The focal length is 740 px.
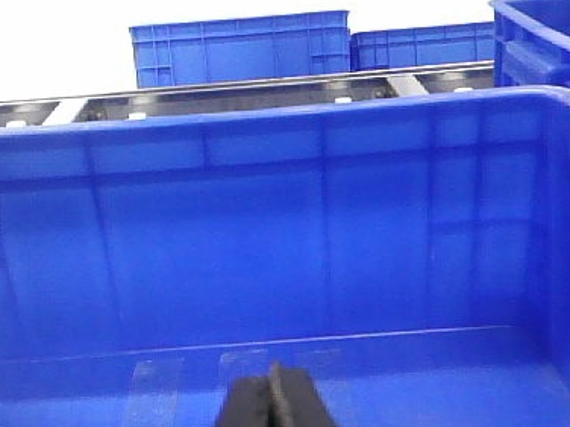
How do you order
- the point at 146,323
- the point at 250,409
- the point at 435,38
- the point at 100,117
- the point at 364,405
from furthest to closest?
1. the point at 435,38
2. the point at 100,117
3. the point at 146,323
4. the point at 364,405
5. the point at 250,409

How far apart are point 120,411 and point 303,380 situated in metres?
0.365

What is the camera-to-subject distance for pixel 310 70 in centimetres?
149.6

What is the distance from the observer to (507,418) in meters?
0.423

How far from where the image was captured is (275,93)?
1.121 meters

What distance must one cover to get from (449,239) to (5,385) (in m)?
0.297

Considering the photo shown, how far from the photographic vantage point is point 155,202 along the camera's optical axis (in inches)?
17.77

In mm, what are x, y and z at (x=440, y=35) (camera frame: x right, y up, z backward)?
(375, 431, -1839)

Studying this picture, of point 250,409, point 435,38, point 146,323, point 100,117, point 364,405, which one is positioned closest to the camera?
point 250,409

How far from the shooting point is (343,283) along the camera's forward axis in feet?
1.581

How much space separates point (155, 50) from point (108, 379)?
1.096m

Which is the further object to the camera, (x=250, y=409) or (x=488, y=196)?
(x=488, y=196)

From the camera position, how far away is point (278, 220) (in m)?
0.461

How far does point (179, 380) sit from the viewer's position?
1.530 ft

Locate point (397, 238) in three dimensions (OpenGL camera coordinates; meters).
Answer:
(0.071, -0.016, -0.472)

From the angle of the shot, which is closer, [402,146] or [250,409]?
[250,409]

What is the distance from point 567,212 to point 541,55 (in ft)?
0.737

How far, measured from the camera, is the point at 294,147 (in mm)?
444

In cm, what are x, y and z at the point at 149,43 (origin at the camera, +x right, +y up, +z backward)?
(-26.7, 33.5, -146.8)

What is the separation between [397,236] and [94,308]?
0.200 m

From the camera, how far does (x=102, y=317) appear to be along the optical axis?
48.1 cm

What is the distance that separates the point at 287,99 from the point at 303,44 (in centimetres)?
39.9

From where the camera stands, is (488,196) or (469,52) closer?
(488,196)
